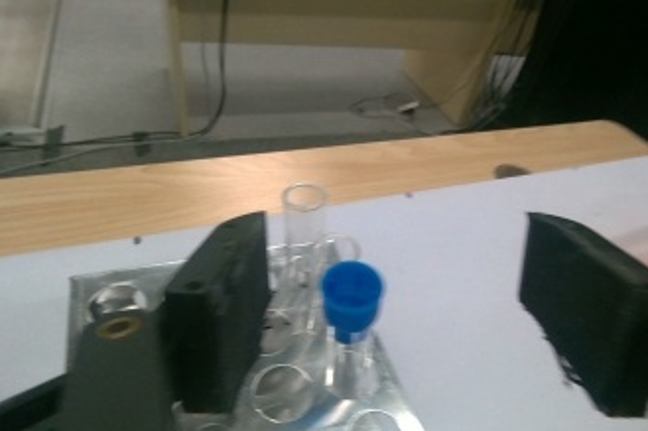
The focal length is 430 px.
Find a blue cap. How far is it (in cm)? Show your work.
Position in the image: (351, 284)
Endpoints: (349, 263), (358, 339)
Apparent size = √((358 − 349)² + (339 − 263)²) = 77 px
Real size ≈ 2.0 cm
Distance from the camera = focal length × real size ÷ apparent size = 430 × 2.0 ÷ 77 = 11.2 cm
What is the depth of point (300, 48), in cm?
225.5
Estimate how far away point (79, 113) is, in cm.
151.8
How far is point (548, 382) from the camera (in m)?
0.245
